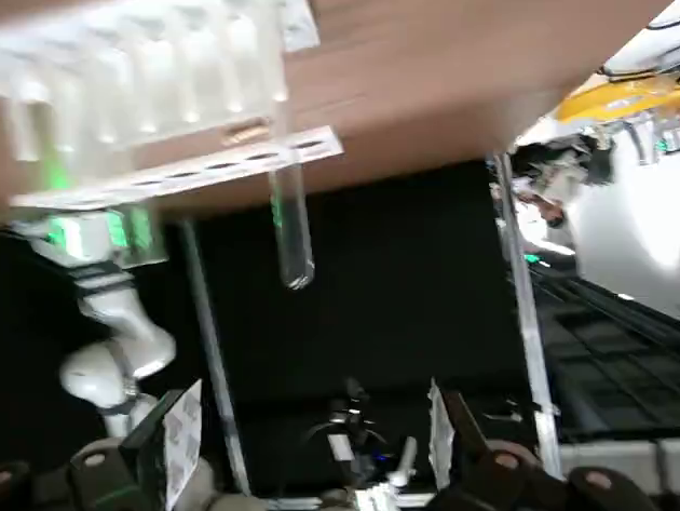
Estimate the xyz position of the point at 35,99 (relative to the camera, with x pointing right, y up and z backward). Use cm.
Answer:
(-22.5, 11.5, -30.8)

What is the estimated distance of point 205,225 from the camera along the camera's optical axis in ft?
5.276

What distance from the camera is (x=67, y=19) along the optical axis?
24.5 cm

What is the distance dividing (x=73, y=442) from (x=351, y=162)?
896mm

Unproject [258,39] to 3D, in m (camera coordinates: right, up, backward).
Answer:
(-0.051, 0.136, -0.264)

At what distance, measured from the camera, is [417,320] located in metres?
1.471

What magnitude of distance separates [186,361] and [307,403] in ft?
1.540

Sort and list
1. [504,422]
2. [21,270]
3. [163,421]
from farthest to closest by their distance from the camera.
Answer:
[504,422]
[21,270]
[163,421]

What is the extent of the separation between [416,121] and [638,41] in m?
0.302

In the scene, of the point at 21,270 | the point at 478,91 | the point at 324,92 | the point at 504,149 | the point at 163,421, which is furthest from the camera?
the point at 504,149

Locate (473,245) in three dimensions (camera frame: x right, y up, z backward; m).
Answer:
(0.450, 0.033, -1.415)

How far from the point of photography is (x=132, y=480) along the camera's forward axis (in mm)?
86

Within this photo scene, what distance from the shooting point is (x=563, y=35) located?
0.432 meters

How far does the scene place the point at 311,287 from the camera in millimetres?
1538

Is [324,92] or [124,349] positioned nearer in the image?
[324,92]

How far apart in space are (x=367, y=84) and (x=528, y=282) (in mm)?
1088

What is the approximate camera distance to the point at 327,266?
4.992 feet

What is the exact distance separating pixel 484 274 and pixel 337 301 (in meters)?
0.519

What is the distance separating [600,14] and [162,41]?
396 mm

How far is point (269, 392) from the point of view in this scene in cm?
159.2

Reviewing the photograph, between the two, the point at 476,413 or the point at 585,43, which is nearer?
the point at 585,43

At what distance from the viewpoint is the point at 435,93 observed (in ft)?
1.804

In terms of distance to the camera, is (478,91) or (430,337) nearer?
(478,91)
